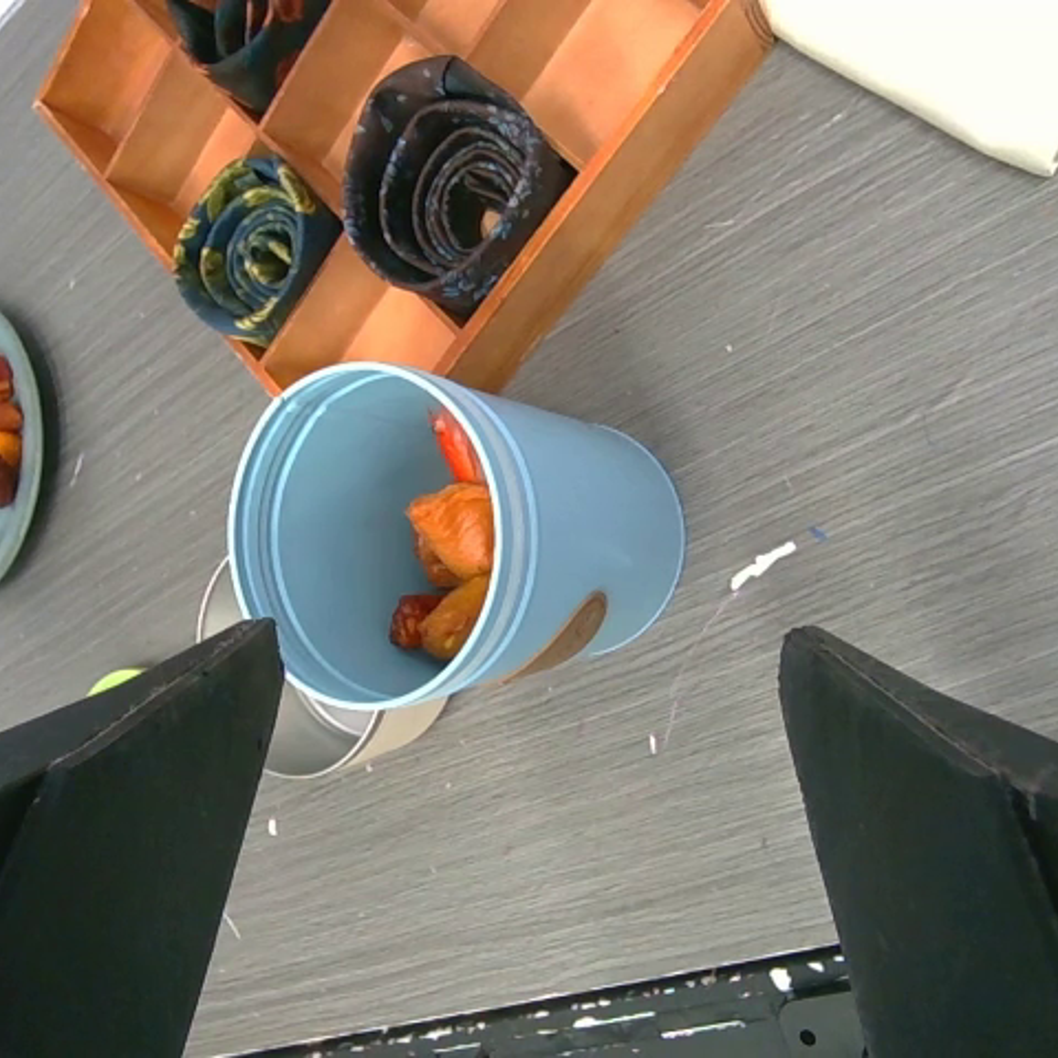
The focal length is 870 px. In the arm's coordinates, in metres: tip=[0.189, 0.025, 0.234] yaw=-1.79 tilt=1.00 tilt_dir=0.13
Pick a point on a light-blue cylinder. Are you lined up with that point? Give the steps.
Light-blue cylinder: pixel (587, 516)
Spot straight below the gripper: (797, 600)
Error right in the image ≈ -0.047 m
Error up in the image ≈ 0.030 m
Image right, in the arm's axes = (cos(yaw), sin(yaw)) = (cos(-1.79), sin(-1.79)) = (-0.217, -0.976)
Image up, in the arm's axes = (-sin(yaw), cos(yaw)) = (0.976, -0.217)
Move = error right × image right + error up × image up = -0.047 × (-0.217, -0.976) + 0.030 × (0.976, -0.217) = (0.039, 0.039) m
New position = tip + move = (0.189, 0.025) + (0.039, 0.039) = (0.228, 0.064) m
Length of the move = √(0.039² + 0.039²) = 0.055 m
Lined up (within 0.02 m)? 0.055 ≥ 0.02, so no
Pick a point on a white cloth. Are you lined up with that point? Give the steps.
White cloth: pixel (1039, 82)
Spot straight below the gripper: (797, 600)
Error right in the image ≈ 0.088 m
Error up in the image ≈ 0.179 m
Image right, in the arm's axes = (cos(yaw), sin(yaw)) = (cos(-1.79), sin(-1.79)) = (-0.217, -0.976)
Image up, in the arm's axes = (-sin(yaw), cos(yaw)) = (0.976, -0.217)
Move = error right × image right + error up × image up = 0.088 × (-0.217, -0.976) + 0.179 × (0.976, -0.217) = (0.156, -0.125) m
New position = tip + move = (0.189, 0.025) + (0.156, -0.125) = (0.345, -0.100) m
Length of the move = √(0.156² + (-0.125)²) = 0.200 m
Lined up (within 0.02 m)? 0.200 ≥ 0.02, so no
